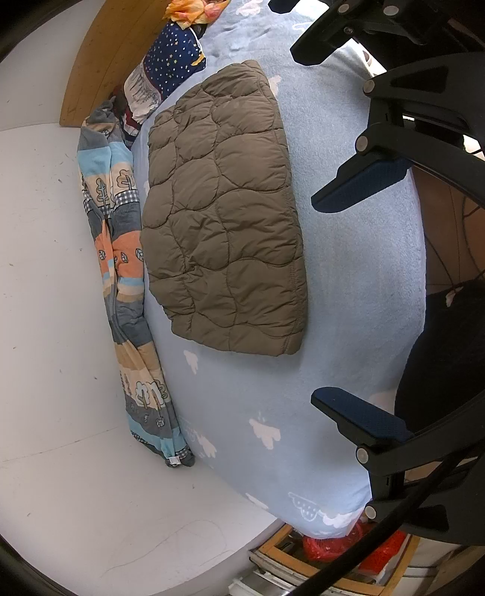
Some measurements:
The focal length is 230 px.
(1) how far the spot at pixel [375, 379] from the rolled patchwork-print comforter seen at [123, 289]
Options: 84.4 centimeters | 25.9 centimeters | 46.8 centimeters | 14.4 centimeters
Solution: 84.4 centimeters
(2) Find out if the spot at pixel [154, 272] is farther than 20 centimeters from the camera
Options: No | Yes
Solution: Yes
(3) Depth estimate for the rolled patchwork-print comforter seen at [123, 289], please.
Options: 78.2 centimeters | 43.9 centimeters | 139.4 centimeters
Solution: 78.2 centimeters
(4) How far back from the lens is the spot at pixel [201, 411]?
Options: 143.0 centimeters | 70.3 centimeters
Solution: 70.3 centimeters
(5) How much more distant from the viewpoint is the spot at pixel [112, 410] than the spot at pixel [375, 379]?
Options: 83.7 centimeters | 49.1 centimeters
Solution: 83.7 centimeters
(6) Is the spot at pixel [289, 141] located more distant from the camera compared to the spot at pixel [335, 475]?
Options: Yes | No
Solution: No
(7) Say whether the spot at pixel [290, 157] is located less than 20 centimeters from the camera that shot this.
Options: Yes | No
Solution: No
